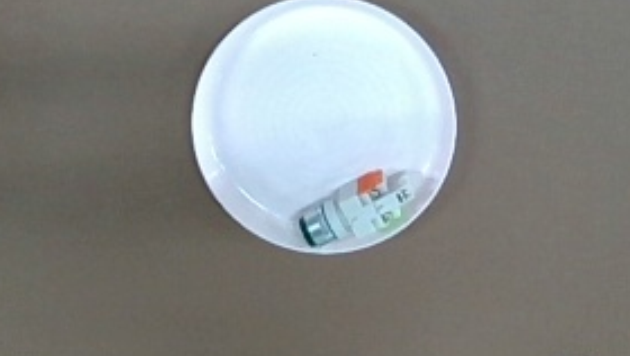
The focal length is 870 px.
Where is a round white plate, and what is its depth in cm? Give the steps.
Pixel: (320, 93)
Edges: (192, 125), (455, 125)
Size in pixels = 455 - 192 = 263 px
True size ≈ 18.5 cm
Distance = focal length * true size / size in pixels = 870 * 18.5 / 263 = 61.2 cm
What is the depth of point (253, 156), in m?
0.628
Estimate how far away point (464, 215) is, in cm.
63.7
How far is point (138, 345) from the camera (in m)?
0.659
